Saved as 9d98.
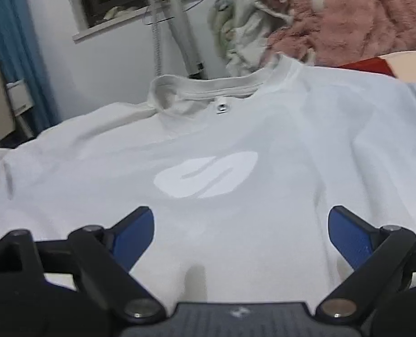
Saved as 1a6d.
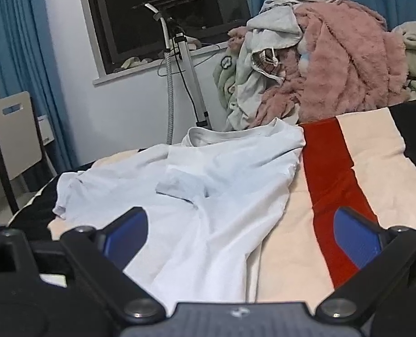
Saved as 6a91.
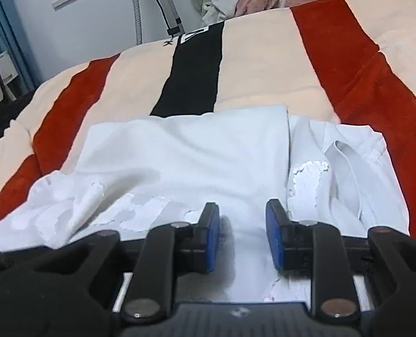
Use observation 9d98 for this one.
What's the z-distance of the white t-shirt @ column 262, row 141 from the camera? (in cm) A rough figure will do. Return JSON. {"value_cm": 33}
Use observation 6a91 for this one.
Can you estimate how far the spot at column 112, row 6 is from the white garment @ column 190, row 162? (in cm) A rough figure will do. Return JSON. {"value_cm": 168}
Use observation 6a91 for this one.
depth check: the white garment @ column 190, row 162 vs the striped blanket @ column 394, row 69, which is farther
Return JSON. {"value": "striped blanket"}
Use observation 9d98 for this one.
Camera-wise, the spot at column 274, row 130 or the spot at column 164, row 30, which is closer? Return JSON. {"value": "spot at column 274, row 130"}
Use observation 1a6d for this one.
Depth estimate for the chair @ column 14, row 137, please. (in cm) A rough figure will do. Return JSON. {"value_cm": 136}
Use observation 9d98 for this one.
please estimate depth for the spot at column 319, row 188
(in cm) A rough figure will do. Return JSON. {"value_cm": 24}
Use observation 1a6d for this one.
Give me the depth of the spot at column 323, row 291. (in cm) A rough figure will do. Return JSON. {"value_cm": 31}
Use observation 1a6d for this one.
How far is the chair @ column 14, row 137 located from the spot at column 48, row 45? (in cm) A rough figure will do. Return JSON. {"value_cm": 82}
